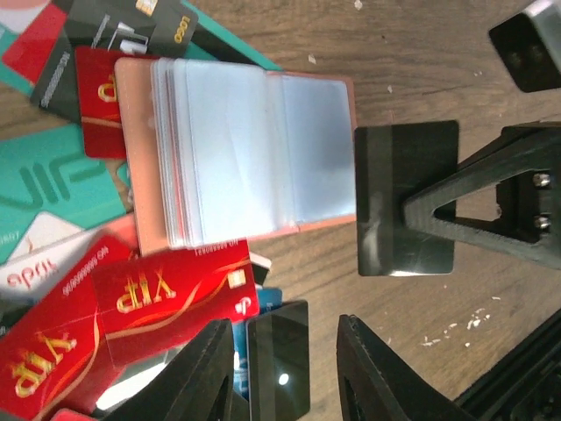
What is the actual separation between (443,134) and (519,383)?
1.219 feet

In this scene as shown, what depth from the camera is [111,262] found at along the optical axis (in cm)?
17.2

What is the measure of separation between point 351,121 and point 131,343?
20.4 centimetres

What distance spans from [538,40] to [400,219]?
107 mm

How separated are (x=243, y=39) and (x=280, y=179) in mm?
88

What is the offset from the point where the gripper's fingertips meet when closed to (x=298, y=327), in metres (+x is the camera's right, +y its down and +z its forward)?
(0.009, 0.045, 0.145)

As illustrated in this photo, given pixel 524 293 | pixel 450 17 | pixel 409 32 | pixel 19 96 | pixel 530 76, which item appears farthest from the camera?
pixel 524 293

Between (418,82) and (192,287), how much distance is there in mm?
246

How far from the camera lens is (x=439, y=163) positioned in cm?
18.6

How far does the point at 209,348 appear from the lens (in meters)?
0.074

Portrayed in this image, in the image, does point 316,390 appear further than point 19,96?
Yes

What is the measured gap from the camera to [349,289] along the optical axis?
0.264 meters

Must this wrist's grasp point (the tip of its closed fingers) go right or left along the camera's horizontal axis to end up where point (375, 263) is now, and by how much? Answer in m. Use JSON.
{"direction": "right", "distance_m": 0.052}

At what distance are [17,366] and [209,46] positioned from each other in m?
0.188

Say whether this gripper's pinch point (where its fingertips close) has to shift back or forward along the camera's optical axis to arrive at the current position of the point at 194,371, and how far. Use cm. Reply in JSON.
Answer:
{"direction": "back", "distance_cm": 3.1}

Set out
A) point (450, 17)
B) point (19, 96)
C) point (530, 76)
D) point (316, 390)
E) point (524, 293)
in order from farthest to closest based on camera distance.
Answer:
point (524, 293)
point (450, 17)
point (316, 390)
point (530, 76)
point (19, 96)

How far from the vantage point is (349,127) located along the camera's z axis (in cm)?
24.8

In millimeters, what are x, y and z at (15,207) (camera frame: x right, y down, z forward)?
(-125, -3, 157)

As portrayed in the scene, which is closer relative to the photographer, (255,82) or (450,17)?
(255,82)

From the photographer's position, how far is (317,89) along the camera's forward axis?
9.15 inches

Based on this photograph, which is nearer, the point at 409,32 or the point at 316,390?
the point at 316,390

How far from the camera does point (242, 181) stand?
0.627 ft

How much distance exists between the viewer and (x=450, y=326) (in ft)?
1.091

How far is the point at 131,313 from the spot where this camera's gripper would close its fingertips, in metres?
0.115

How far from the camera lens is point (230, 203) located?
187 millimetres

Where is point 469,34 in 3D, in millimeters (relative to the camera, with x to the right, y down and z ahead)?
(175, -169, 321)

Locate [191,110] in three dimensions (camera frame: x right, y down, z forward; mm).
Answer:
(-47, -52, 173)
